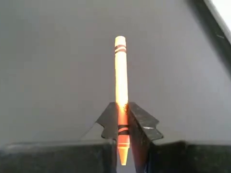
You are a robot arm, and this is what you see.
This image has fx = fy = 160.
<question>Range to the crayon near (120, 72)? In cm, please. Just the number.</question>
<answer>11.4</answer>
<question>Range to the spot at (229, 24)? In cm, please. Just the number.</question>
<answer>34.6</answer>
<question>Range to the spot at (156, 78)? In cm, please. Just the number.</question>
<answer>25.3</answer>
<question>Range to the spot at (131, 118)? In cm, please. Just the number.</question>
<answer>9.1</answer>
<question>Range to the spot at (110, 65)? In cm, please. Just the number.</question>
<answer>23.8</answer>
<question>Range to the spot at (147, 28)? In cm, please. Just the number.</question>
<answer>28.3</answer>
